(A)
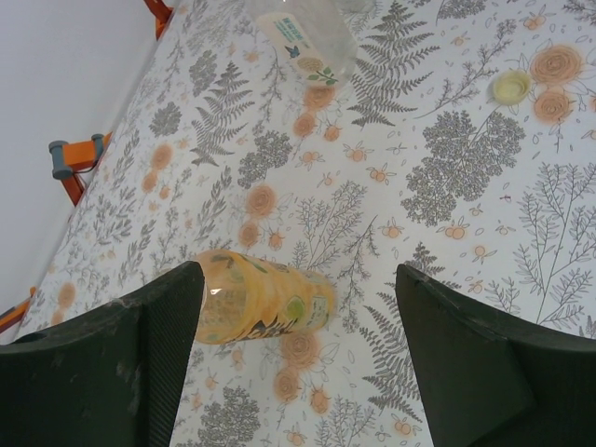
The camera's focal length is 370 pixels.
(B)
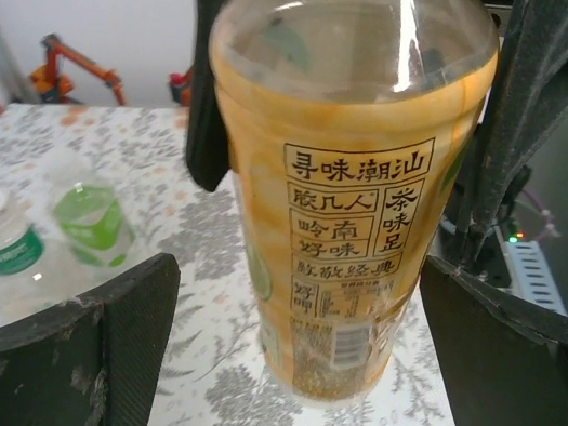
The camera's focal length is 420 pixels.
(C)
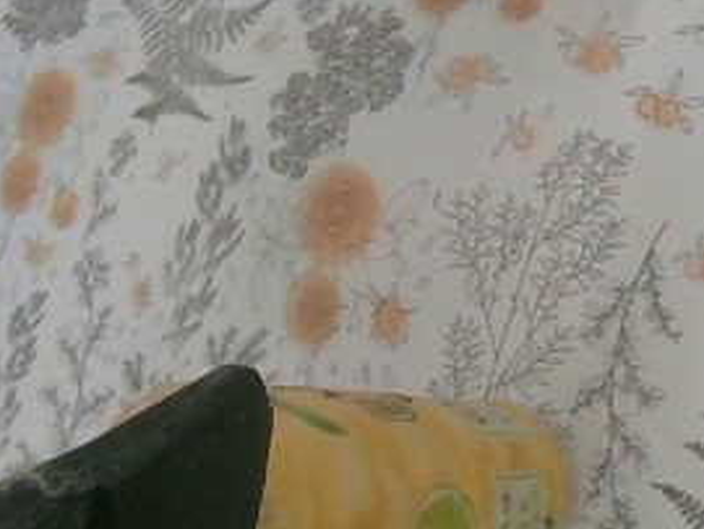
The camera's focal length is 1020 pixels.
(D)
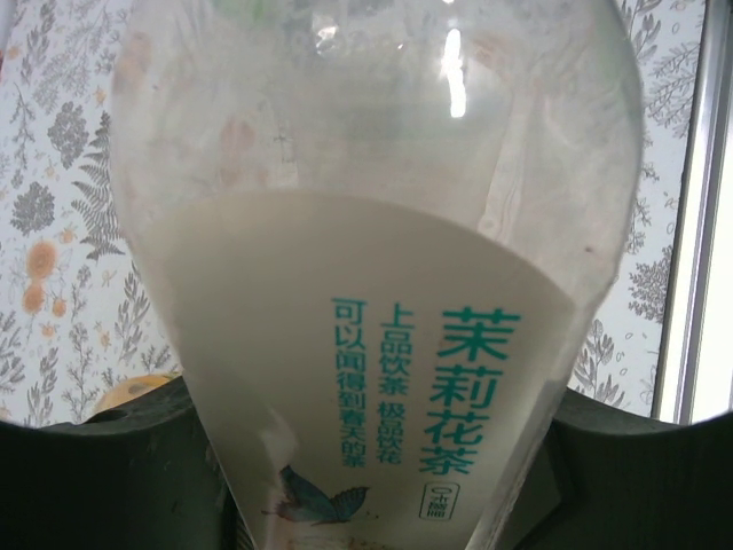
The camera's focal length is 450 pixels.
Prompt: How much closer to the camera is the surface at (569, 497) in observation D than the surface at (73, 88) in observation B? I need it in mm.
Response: 753 mm.

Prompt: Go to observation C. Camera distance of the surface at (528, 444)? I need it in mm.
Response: 335 mm.

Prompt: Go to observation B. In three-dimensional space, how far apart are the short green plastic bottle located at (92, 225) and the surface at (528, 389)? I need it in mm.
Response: 424 mm.

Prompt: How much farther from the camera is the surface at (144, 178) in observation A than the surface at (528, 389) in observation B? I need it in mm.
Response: 466 mm.

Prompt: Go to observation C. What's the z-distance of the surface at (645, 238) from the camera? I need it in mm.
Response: 361 mm.

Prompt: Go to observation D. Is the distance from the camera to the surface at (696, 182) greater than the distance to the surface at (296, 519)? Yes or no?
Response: Yes.

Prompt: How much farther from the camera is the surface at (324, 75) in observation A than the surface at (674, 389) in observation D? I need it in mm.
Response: 114 mm.

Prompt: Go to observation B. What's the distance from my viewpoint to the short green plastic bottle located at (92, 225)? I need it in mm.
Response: 429 mm.

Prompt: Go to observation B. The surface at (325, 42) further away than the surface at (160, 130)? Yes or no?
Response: No.

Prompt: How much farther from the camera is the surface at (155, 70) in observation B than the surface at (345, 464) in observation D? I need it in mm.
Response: 699 mm.

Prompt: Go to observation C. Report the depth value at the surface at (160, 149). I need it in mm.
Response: 503 mm.

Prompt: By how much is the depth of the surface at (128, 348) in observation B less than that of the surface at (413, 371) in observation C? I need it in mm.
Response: 301 mm.

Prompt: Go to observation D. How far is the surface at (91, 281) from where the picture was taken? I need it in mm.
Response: 450 mm.

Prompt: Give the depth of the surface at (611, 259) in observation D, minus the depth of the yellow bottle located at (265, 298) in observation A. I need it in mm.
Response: 65 mm.

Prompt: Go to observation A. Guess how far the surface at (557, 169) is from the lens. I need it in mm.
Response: 316 mm.

